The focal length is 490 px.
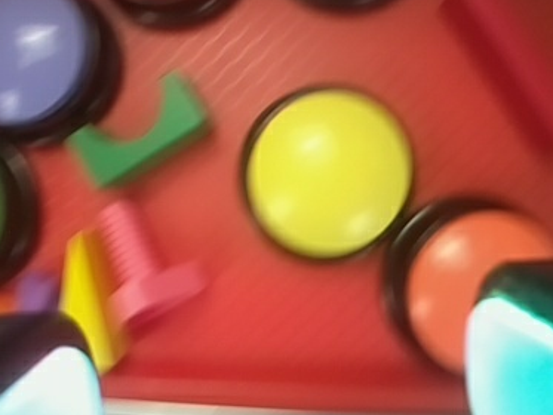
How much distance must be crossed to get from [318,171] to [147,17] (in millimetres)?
124

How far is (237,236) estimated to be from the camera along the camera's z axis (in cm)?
25.6

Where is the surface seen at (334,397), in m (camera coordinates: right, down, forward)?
(0.028, 0.094, 0.246)

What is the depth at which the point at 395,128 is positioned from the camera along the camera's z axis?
221 millimetres

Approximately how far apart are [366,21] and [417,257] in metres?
0.125

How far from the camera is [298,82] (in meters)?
0.253

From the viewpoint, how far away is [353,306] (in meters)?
0.254

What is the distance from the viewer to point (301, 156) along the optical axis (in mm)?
221

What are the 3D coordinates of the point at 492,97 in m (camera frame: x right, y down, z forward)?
(0.114, -0.057, 0.249)

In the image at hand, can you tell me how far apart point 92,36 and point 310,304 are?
0.174 meters

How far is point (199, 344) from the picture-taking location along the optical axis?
0.258 m

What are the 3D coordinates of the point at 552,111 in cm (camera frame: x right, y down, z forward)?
(13.3, -4.5, 22.7)

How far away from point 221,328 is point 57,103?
13.9 centimetres

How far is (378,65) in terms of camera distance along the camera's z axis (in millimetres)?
251

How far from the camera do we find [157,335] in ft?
0.852

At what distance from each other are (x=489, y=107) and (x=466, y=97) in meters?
0.014

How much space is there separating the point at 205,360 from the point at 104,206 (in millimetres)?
96

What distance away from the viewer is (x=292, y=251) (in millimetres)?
233
